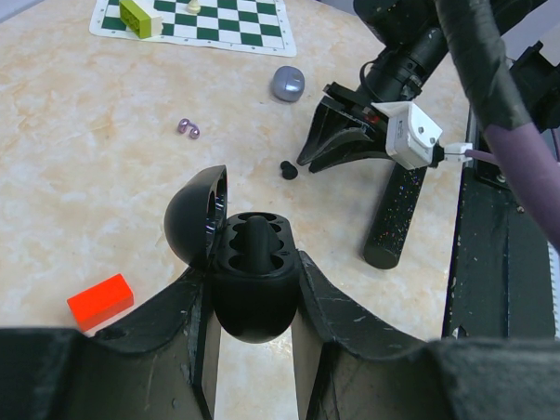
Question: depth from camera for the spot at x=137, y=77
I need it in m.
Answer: 0.558 metres.

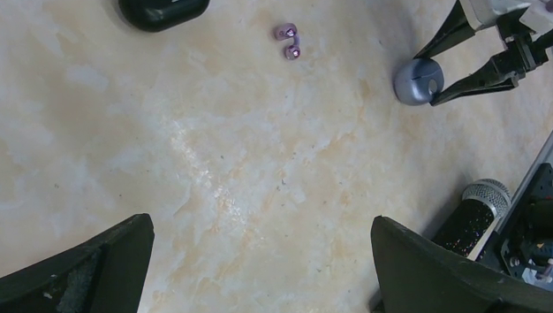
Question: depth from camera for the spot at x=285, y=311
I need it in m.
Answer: 0.320 metres.

